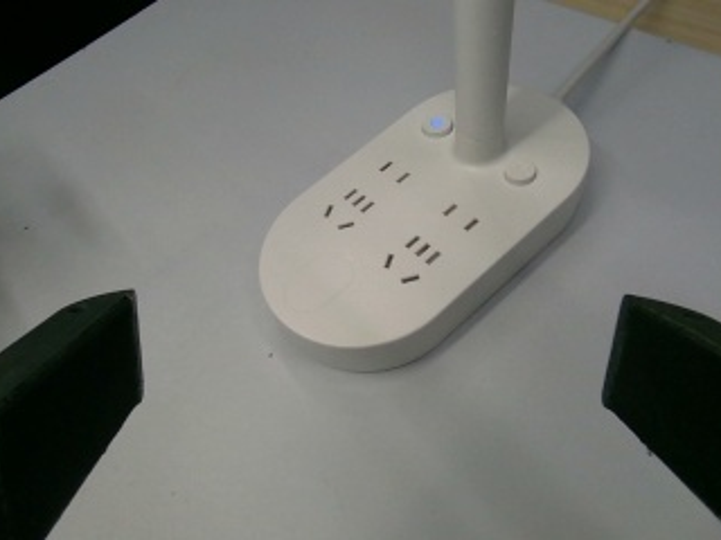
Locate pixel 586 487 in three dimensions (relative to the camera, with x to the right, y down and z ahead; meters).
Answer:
(0.084, 0.081, 0.188)

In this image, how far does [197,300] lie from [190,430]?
0.238ft

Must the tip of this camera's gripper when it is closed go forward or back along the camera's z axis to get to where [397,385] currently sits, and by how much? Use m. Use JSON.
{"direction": "forward", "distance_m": 0.108}

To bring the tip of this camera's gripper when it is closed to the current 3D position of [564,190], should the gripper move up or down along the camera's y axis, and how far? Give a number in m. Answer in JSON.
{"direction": "up", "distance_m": 0.044}

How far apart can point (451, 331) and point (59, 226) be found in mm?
272

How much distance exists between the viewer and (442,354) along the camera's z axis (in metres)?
0.225

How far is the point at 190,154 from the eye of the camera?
13.11 inches

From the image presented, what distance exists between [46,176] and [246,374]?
0.249 meters

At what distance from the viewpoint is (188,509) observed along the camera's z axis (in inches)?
8.18

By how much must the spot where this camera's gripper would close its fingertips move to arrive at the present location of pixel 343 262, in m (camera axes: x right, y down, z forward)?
(-0.008, -0.012, 0.111)

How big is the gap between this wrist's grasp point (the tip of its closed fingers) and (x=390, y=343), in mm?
92

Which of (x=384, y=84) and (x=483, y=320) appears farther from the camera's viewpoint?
(x=384, y=84)

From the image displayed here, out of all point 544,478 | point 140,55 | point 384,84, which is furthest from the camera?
point 140,55

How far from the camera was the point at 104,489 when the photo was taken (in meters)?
0.219

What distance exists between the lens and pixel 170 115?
0.362 m

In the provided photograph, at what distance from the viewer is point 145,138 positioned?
35.3cm

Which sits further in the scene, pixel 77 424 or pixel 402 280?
pixel 402 280

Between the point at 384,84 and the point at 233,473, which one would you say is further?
the point at 384,84

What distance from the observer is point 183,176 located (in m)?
0.322

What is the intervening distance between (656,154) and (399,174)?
13.3 cm

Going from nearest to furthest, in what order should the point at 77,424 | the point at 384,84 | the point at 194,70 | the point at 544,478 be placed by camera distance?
the point at 77,424 → the point at 544,478 → the point at 384,84 → the point at 194,70

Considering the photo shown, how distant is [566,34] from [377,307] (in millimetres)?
236

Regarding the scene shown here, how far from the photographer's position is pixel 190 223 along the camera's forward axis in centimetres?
29.8

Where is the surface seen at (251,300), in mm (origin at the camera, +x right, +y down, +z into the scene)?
(-59, 16, 260)

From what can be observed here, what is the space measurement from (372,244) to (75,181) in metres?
0.251

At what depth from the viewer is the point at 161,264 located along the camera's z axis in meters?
0.285

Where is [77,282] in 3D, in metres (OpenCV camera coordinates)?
(-0.176, 0.008, 0.290)
